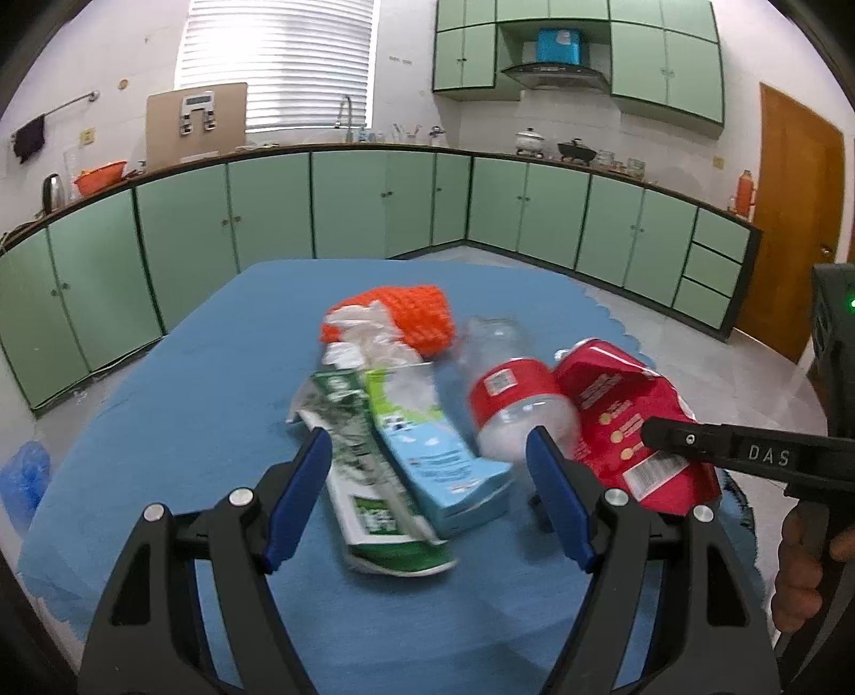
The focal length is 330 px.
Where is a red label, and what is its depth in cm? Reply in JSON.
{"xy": [512, 382], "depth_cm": 18.1}
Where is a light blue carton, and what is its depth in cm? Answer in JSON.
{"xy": [461, 491], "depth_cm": 14.5}
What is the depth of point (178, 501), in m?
0.147
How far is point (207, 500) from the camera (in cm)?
15.5
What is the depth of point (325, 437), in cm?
11.0
